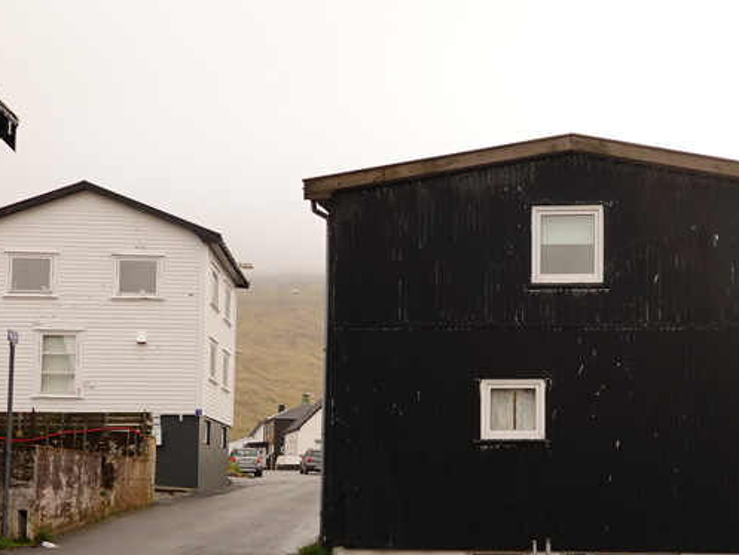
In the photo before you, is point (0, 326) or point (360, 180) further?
point (0, 326)

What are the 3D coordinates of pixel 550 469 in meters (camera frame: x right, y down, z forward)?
(2.79, 2.95, 13.85)

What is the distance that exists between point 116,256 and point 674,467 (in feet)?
72.0

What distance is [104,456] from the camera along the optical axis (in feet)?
74.2

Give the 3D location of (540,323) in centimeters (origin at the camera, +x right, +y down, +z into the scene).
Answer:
(270, 71, 1436)

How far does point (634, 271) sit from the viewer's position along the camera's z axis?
14246 mm

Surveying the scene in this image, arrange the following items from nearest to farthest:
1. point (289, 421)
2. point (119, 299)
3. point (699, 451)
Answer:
point (699, 451)
point (119, 299)
point (289, 421)

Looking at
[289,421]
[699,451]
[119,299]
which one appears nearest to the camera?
[699,451]

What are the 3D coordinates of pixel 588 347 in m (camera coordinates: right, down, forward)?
(3.42, 1.07, 14.12)

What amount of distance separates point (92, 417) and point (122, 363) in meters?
4.74

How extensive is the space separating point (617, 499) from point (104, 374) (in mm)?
20527

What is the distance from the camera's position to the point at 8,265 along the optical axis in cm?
3172

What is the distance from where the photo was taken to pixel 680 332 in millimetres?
13861

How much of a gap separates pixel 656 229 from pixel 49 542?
11.7m

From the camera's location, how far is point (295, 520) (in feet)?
70.3

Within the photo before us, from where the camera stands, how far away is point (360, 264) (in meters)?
15.3

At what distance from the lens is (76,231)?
104ft

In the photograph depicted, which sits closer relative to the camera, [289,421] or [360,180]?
[360,180]

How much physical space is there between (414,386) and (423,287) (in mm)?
1576

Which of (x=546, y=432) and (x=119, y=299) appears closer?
(x=546, y=432)

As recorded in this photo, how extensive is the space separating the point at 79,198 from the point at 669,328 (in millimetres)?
22649

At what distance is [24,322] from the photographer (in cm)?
3131

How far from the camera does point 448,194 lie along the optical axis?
599 inches
